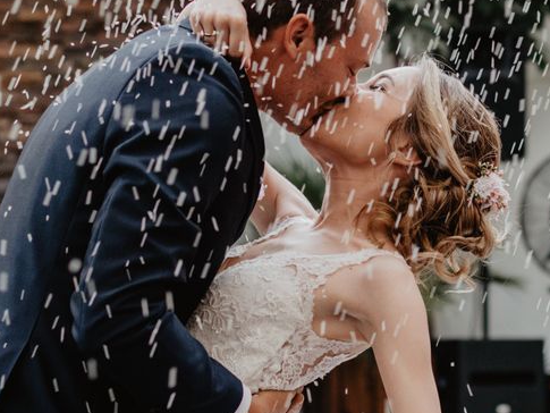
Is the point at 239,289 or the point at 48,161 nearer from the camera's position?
the point at 48,161

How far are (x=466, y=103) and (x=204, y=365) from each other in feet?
3.04

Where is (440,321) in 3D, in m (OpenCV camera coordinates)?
(1.22, 0.85, 8.73)

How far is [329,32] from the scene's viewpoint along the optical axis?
1786 millimetres

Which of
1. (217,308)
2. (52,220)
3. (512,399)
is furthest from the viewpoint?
(512,399)

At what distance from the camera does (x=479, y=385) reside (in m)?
7.66

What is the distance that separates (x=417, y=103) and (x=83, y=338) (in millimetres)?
947

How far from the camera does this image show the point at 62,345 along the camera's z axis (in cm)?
156

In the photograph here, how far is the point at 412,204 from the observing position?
7.22 feet

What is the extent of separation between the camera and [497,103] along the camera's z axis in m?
8.10

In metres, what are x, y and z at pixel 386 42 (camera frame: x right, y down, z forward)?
(0.75, -1.11, 7.98)

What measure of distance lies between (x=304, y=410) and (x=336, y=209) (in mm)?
5723

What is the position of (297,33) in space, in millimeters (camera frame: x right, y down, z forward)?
(34, -261, 1771)

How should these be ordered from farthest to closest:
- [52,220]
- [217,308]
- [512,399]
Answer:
[512,399], [217,308], [52,220]

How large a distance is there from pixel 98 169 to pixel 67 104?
14 cm

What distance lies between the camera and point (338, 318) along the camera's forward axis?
205 centimetres

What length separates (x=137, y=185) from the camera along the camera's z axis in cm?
144

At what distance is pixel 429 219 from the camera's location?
7.29ft

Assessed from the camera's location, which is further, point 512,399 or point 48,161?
point 512,399

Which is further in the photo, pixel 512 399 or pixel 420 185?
pixel 512 399

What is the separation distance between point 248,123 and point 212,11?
0.64ft

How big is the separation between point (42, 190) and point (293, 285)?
603 millimetres

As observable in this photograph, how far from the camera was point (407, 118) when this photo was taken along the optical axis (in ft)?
7.16
